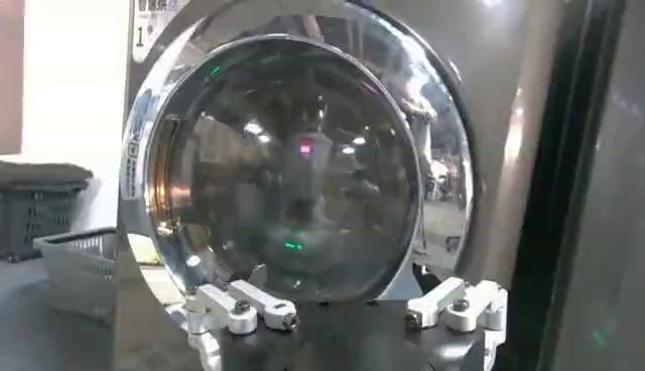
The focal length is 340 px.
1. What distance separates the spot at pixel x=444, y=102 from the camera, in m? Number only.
0.436
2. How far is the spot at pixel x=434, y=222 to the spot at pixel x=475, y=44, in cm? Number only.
24.2
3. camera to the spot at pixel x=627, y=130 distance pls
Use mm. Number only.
389
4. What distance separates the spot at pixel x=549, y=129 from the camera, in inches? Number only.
17.3
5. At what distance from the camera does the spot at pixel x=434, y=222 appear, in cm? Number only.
45.0
